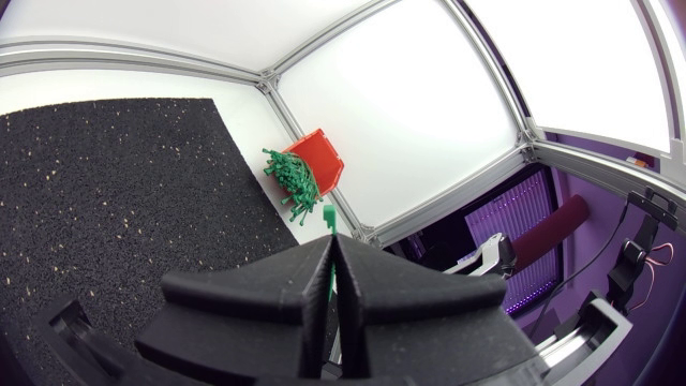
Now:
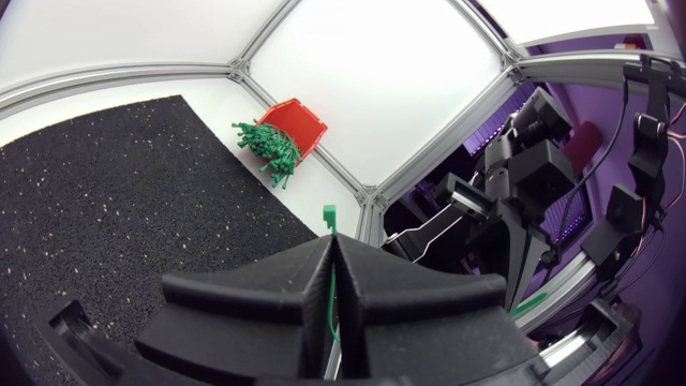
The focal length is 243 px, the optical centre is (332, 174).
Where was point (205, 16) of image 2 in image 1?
[255, 21]
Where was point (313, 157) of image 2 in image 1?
hidden
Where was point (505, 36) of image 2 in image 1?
[528, 116]
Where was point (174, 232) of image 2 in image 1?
[197, 259]
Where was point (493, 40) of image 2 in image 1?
[516, 115]
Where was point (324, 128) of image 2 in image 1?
[341, 165]
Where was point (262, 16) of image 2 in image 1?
[305, 34]
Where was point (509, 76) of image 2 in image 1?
[521, 153]
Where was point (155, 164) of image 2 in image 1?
[182, 178]
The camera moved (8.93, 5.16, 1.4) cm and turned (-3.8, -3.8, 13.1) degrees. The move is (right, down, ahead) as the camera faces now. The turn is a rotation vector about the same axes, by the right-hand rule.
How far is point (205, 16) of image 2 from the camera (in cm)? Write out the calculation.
Same point in image 1: (255, 21)
Lens distortion: too large to triangulate
Depth by eye ≈ 48.1 cm
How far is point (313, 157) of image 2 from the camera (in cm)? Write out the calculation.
Same point in image 1: hidden, so can't triangulate
Depth by eye ≈ 84.5 cm
